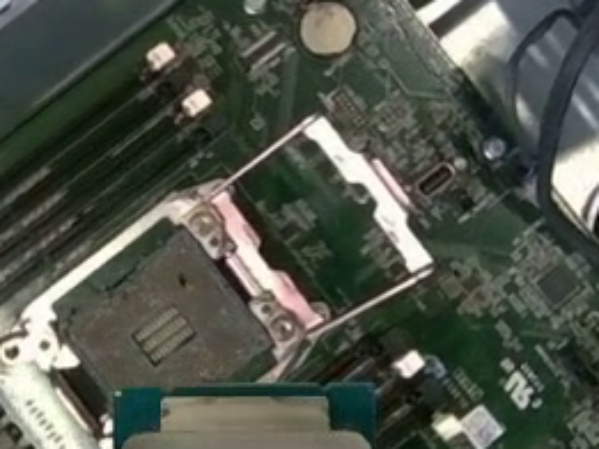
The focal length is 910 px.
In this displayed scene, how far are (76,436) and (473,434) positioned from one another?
140mm

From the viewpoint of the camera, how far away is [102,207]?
1.055 ft

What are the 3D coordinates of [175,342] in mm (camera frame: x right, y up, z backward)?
(-44, -41, -324)

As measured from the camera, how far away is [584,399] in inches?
13.45

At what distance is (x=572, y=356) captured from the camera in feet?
1.11

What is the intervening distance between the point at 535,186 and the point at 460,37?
0.225 feet

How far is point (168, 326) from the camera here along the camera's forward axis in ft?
1.06

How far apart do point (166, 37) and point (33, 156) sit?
0.212 feet

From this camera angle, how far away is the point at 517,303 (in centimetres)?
33.9

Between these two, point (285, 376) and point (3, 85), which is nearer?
point (3, 85)

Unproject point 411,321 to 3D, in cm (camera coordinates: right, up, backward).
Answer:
(3.9, -3.4, -33.5)

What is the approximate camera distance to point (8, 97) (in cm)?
28.3

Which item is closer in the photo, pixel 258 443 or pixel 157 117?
pixel 258 443

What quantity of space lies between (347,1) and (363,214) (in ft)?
0.26

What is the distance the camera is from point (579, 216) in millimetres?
354

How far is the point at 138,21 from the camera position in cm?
31.7

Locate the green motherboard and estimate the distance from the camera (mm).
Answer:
(545,360), 340 mm

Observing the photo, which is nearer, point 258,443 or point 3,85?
point 258,443
